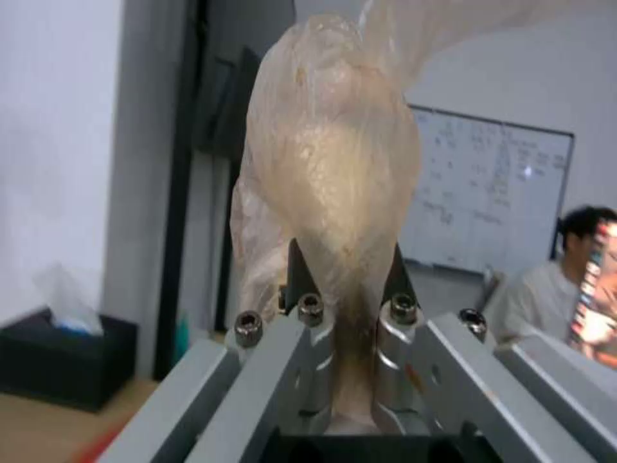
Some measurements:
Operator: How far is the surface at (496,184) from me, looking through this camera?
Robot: About 258cm.
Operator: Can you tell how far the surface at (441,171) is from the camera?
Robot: Around 256cm.
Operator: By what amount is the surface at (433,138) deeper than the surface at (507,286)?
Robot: by 81cm
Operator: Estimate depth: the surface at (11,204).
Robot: Around 68cm.
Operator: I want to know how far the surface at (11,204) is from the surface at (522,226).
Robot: Straight line: 312cm.
